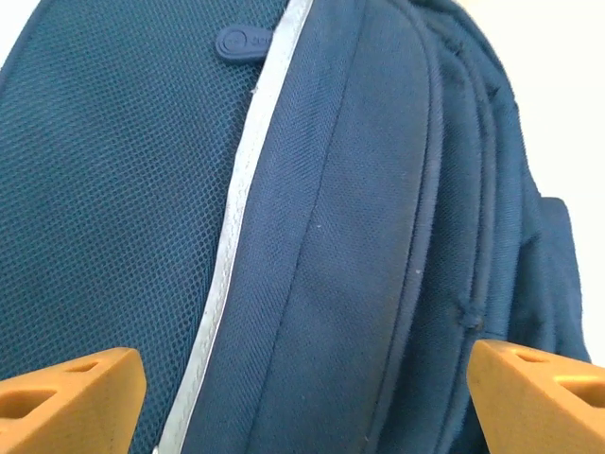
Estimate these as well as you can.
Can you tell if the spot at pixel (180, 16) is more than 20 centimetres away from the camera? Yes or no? No
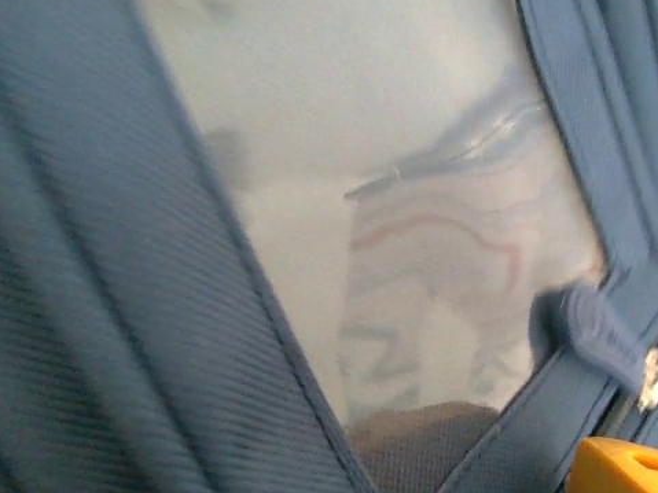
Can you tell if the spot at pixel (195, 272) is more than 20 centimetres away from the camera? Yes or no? No
